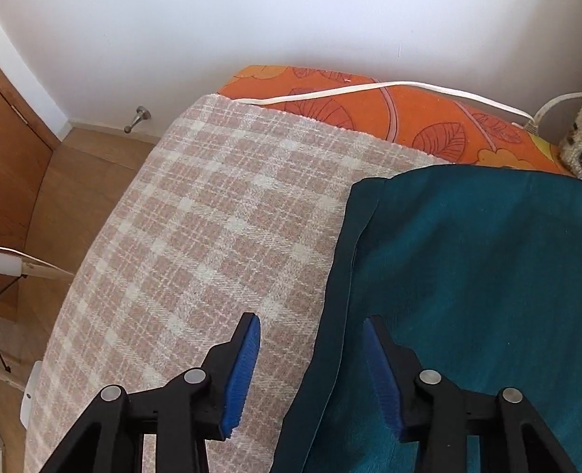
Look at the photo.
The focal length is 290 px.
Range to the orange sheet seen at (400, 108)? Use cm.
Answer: The z-distance from the camera to the orange sheet seen at (400, 108) is 21.8 cm.
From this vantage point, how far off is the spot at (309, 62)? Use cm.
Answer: The spot at (309, 62) sits 32.4 cm from the camera.
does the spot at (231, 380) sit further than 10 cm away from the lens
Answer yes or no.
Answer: No.
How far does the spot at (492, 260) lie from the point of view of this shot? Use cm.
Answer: Measured from the camera, the spot at (492, 260) is 13.6 cm away.
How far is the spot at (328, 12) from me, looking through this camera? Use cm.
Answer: From the viewpoint of this photo, the spot at (328, 12) is 24.7 cm away.
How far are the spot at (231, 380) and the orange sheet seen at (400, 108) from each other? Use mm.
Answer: The actual distance between the spot at (231, 380) and the orange sheet seen at (400, 108) is close to 236 mm.
